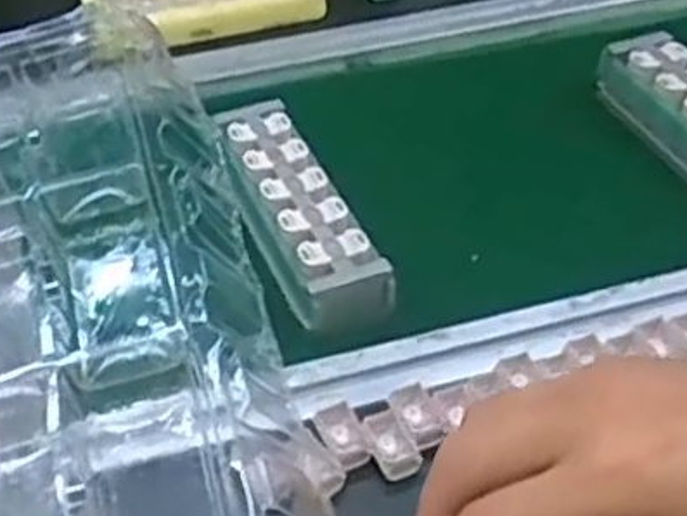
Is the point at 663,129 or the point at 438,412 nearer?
the point at 438,412

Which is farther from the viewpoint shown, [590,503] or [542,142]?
[542,142]

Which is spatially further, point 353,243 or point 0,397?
point 353,243

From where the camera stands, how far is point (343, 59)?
0.862 meters

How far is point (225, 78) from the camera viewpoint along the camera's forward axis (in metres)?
0.856

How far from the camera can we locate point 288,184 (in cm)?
68.2

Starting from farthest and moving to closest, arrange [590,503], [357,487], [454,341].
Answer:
[454,341], [357,487], [590,503]

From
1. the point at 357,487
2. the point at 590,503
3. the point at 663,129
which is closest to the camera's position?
the point at 590,503

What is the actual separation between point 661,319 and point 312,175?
235 mm

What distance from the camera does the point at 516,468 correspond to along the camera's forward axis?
0.321 m

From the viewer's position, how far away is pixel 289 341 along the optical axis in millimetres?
637

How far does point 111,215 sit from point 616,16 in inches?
26.55

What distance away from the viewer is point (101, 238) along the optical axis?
37.7 centimetres

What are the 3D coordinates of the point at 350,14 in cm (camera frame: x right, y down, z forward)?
(0.5, -21.2, 90.5)

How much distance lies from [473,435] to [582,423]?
0.118ft

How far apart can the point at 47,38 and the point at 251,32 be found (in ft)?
1.578

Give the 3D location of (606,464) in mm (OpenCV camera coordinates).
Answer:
(73, 58, 297)

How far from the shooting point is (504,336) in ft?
2.044

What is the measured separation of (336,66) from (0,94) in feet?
1.588

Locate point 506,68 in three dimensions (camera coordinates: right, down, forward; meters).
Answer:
(0.142, -0.167, 0.923)

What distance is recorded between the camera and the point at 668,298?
64.3 centimetres

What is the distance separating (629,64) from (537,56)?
125 mm

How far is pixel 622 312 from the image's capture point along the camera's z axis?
25.10 inches
